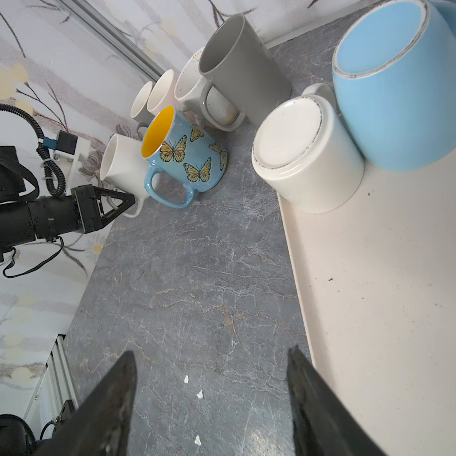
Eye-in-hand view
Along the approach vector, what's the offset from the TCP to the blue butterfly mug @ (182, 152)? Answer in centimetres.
30.9
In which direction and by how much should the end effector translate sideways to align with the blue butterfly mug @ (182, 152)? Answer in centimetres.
3.8 left
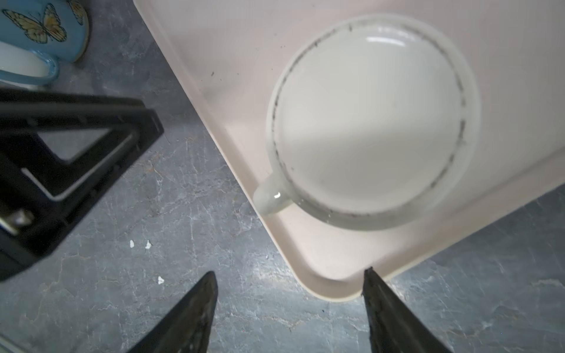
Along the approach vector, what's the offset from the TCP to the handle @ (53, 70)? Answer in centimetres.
23.2
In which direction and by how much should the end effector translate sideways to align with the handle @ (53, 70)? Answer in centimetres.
31.9 left
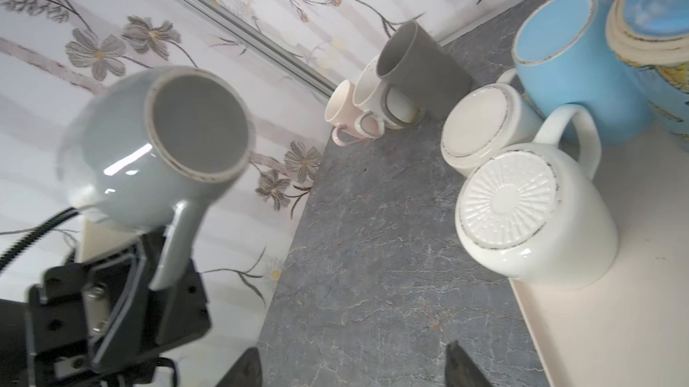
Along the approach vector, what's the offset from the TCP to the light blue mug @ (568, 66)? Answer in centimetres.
16.7
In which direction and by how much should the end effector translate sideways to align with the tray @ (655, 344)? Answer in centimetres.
19.4 right
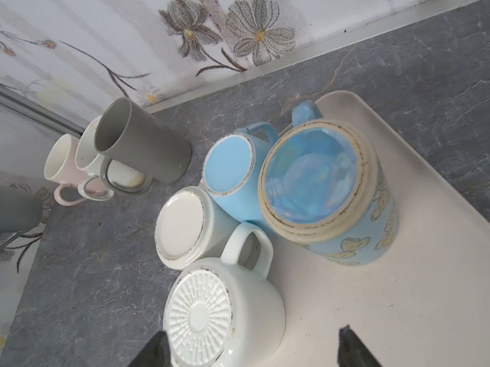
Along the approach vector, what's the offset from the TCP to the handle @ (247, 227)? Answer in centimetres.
14.6
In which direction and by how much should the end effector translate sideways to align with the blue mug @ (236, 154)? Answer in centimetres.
1.2 left
